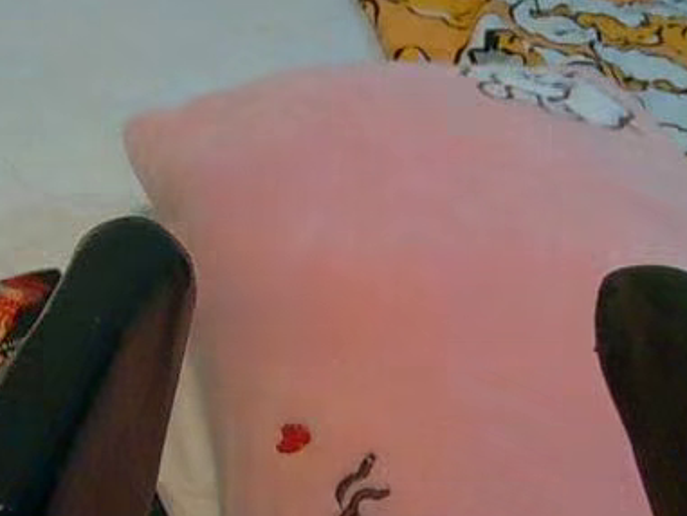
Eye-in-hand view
Quick one: point (141, 15) or point (604, 26), which is farther out from the camera?

point (604, 26)

Tell me how far it is between point (98, 0) and point (141, 15). Report lengths in centimetres. Roughly is fine. Just the number.

5

From where this photo was taken, how far away is point (603, 147)? Report lengths in centimetres. Roughly is fine. Just the number.

28

Between point (415, 289) and point (444, 13), which is nearer the lens?

point (415, 289)

